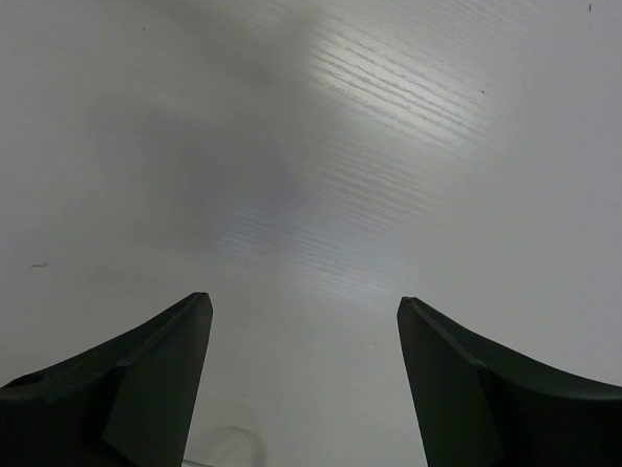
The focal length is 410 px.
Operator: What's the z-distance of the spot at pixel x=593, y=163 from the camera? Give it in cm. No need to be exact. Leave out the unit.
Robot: 25
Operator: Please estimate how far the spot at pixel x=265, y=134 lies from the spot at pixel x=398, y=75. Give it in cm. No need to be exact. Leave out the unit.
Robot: 8
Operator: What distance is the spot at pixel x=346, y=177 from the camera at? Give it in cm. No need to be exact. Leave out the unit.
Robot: 24
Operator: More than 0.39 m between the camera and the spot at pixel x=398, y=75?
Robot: no
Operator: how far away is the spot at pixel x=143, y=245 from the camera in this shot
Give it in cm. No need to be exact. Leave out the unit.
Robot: 25
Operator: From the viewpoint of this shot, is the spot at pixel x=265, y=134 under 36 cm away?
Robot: yes
